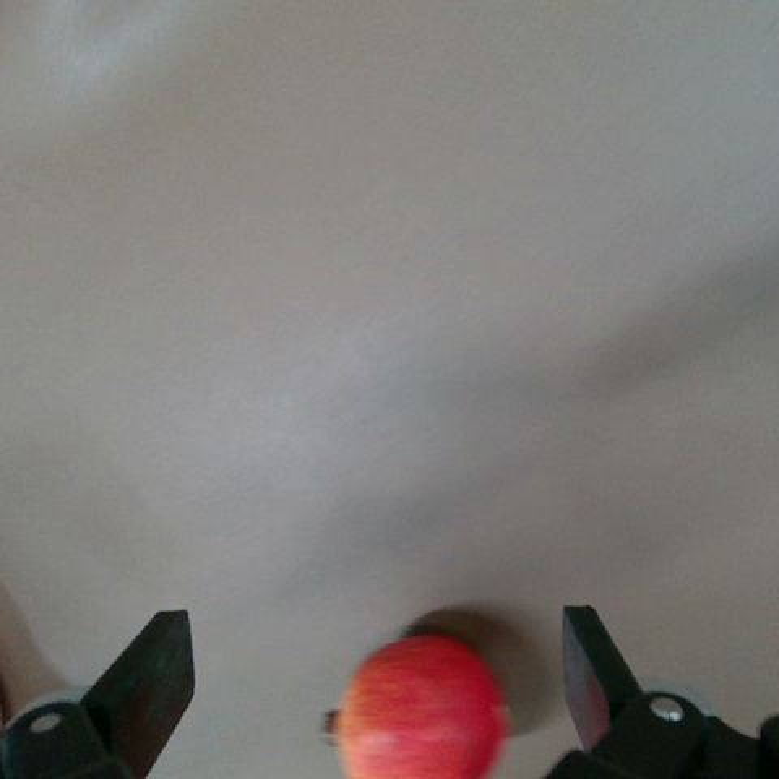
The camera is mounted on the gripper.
Q1. Is the apple at (x=424, y=711) positioned to the left or right of the gripper in this frame?
A1. Right, as far as I can tell.

Q2. How far to go forward till I'm level with the apple at (x=424, y=711)?
A2. Still 0.090 meters.

Q3. In the wrist image, what vertical offset does the apple at (x=424, y=711) have from the end effector's pointing axis?
A3. The apple at (x=424, y=711) is 0.086 meters down.

